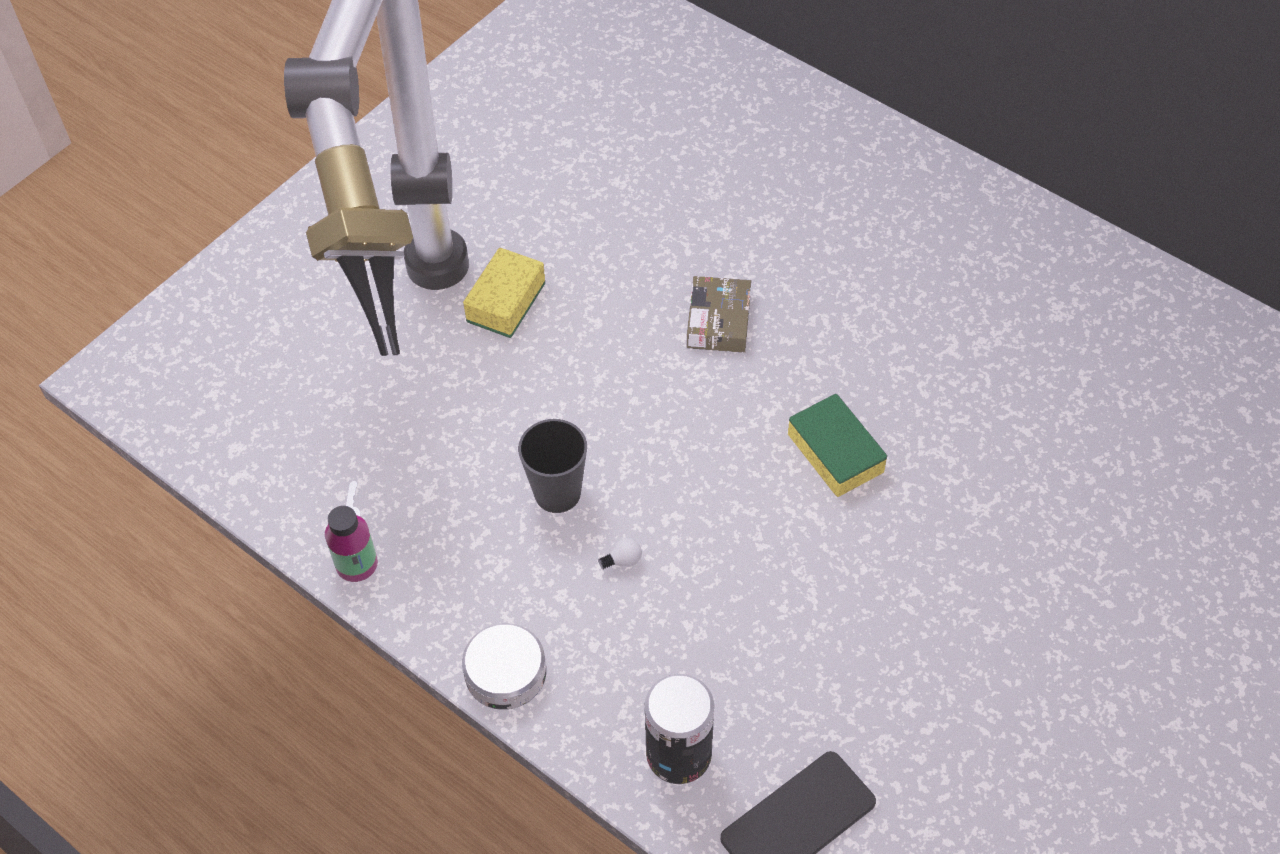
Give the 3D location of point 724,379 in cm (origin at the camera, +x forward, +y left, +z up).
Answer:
(190.6, -9.8, 5.5)

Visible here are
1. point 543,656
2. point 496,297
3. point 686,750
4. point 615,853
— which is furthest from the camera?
point 615,853

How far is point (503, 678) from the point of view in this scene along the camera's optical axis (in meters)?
1.66

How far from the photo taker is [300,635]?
2.54 meters

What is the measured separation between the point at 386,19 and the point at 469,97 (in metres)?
0.47

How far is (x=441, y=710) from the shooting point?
2.46 metres

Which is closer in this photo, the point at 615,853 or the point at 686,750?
the point at 686,750

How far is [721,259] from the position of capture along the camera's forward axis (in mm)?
2007

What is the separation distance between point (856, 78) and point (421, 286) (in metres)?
0.64

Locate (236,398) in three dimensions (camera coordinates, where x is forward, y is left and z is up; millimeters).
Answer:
(1901, 468, 33)

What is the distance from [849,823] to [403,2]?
0.94 metres

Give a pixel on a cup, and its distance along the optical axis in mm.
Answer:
(554, 456), 1809 mm

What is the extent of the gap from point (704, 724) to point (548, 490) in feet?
1.13

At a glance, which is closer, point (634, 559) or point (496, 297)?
point (634, 559)

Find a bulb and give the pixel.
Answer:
[622, 554]

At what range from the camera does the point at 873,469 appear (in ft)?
5.93

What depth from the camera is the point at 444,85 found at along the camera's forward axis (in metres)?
2.18

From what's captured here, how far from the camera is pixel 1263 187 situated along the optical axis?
1.84 metres

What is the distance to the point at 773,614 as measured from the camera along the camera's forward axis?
1734 millimetres
